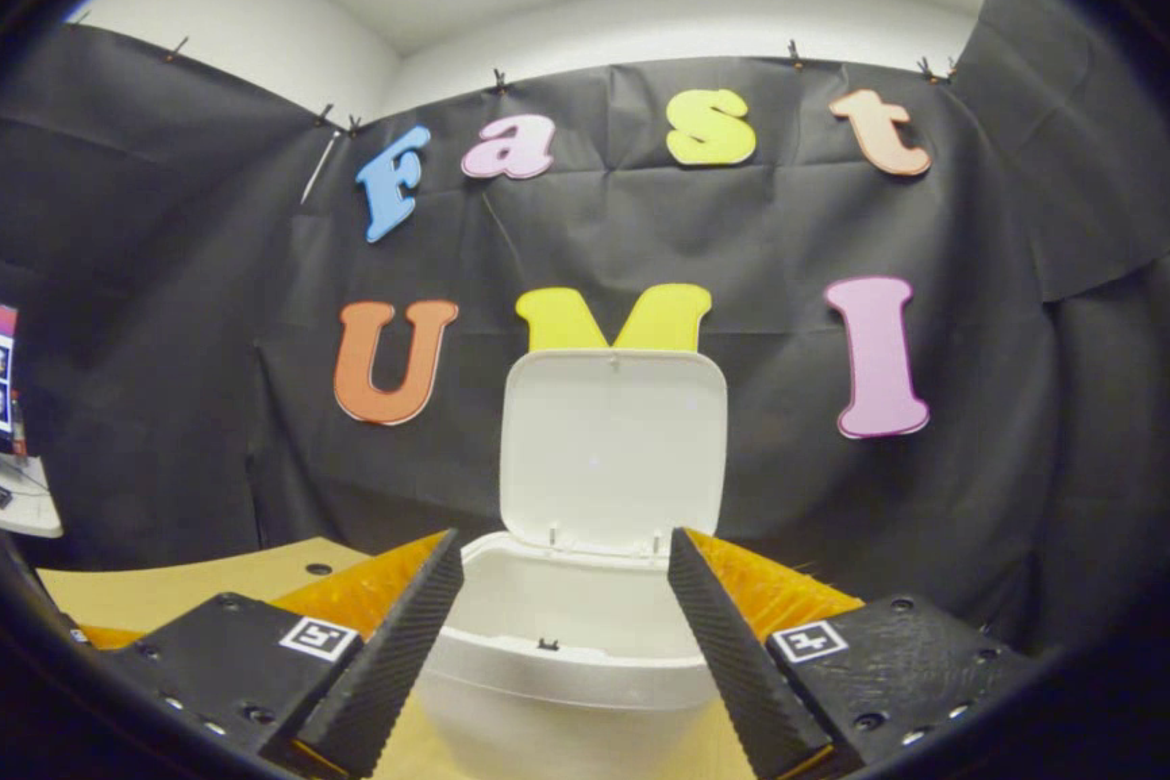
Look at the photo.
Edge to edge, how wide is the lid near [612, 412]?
~18.8 centimetres

